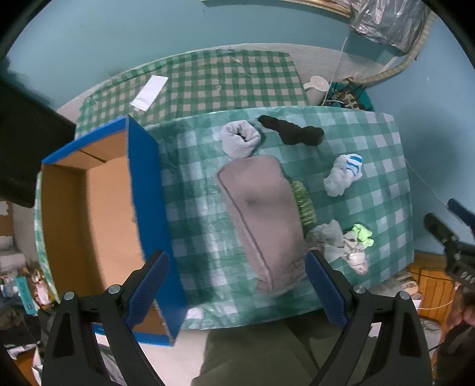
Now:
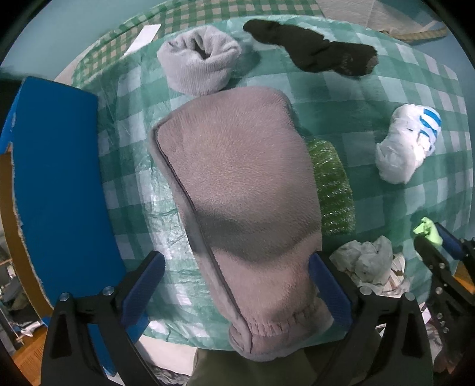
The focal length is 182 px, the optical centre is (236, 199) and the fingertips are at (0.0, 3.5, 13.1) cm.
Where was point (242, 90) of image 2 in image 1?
[259, 158]
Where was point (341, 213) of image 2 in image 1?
[308, 214]
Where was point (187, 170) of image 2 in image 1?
[238, 196]
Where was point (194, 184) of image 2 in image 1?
[241, 203]
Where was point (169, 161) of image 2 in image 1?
[228, 191]
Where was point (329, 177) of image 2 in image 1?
[301, 197]
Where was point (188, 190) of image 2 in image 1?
[238, 205]
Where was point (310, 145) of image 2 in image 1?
[290, 183]
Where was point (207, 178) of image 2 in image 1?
[248, 200]
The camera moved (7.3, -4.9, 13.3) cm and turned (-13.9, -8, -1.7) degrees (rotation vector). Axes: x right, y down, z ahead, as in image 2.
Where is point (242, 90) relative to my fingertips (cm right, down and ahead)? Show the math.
In image 1: (259, 158)
Lens distortion: large, but it mostly cancels out here
Without the rotation = (259, 158) rotated by (13.9, 8, 1.7) degrees = (291, 107)
Shift in x = 291 − 242 = 49 px
Pixels from centre = 291 − 236 = 55 px
Depth = (focal length × move right − pixels from centre × move ahead) / shift = (182 × 7.3 − 55 × 13.3) / 49 = (1328.6 − 731.5) / 49 = 597.1 / 49 = 12.2 cm
Right of the camera ≈ 0.5 cm
Down from the camera ≈ -8.4 cm
Offset = (right, down, depth) − fingertips = (0.5, -8.4, 12.2) − (0.0, 3.5, 13.1) = (0.5, -11.9, -0.9) cm
Between the fingers? no
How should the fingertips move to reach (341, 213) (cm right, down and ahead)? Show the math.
In image 1: (308, 214)
Lens distortion: large, but it mostly cancels out here
Without the rotation = (308, 214) rotated by (13.9, 8, 1.7) degrees = (340, 172)
Shift in y = 172 − 213 = -41 px
Pixels from centre = 172 − 199 = -27 px
Depth = (focal length × move down − pixels from centre × move ahead) / shift = (182 × (-4.9) − (-27) × 13.3) / (-41) = (-891.8 − (-359.1)) / (-41) = -532.7 / (-41) = 13.0 cm
Right of the camera ≈ 8.5 cm
Down from the camera ≈ 1.1 cm
Offset = (right, down, depth) − fingertips = (8.5, 1.1, 13.0) − (0.0, 3.5, 13.1) = (8.5, -2.4, -0.1) cm
Between the fingers? no
